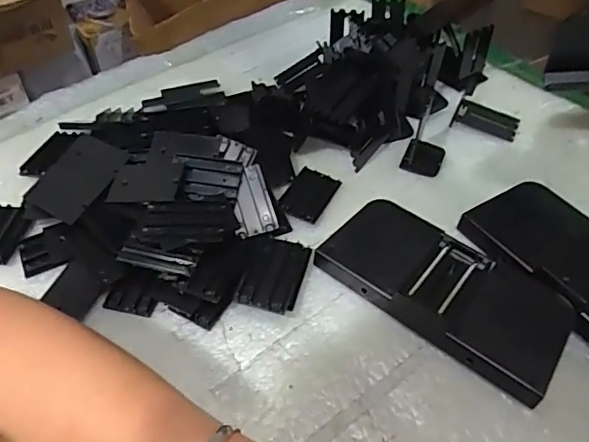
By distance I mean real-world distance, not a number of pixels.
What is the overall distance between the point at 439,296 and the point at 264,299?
114mm

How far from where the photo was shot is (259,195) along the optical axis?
0.40 m

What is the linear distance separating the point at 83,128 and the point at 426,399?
14.00 inches

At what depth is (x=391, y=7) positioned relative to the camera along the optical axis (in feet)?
1.71

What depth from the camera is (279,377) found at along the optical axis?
0.33 m

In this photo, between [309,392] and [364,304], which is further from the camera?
[364,304]

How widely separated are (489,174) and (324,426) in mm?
249

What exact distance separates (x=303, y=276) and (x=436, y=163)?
16.1 cm

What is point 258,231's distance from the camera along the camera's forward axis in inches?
15.61

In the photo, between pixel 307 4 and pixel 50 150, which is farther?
pixel 307 4

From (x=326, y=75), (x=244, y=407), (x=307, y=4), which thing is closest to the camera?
(x=244, y=407)

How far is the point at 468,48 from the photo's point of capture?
487 mm

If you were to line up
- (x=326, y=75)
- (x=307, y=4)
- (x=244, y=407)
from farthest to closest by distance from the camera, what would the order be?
(x=307, y=4) → (x=326, y=75) → (x=244, y=407)

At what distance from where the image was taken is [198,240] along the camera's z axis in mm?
357

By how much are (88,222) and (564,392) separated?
0.34m

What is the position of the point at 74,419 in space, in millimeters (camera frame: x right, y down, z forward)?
(-96, 87, 228)

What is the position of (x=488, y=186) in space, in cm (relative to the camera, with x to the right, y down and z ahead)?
(15.8, -2.8, 42.6)

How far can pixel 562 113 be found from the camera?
1.608 feet

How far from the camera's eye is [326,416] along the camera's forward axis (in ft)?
1.04

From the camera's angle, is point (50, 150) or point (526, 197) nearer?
point (526, 197)

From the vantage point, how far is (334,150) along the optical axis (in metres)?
0.45

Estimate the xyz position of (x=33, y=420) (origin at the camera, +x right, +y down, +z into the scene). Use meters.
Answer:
(-0.116, 0.088, 0.232)

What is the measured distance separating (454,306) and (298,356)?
105mm
